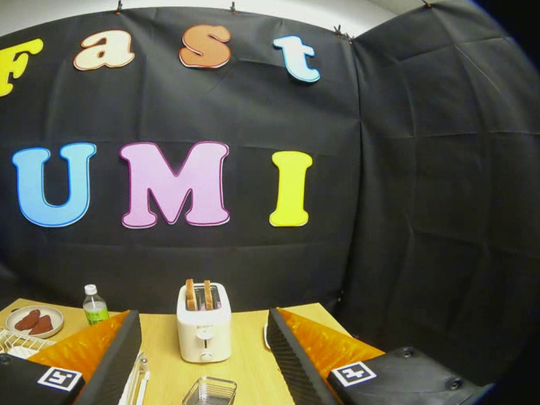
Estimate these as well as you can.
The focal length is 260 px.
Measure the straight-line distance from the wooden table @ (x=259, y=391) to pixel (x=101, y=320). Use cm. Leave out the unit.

40.5

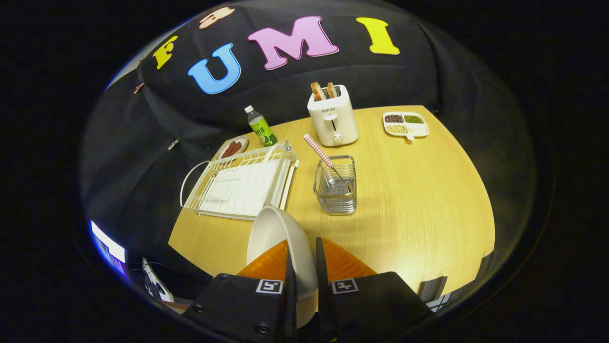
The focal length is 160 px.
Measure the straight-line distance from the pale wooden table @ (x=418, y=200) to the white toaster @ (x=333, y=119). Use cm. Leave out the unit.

29.3

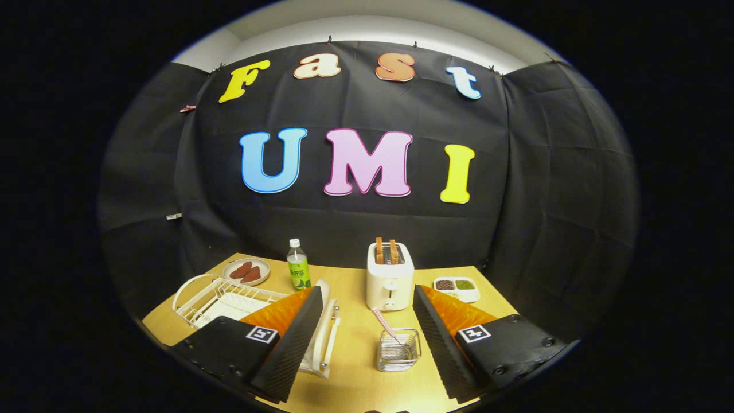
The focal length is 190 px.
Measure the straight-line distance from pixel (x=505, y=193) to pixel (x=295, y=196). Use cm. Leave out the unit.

104.0

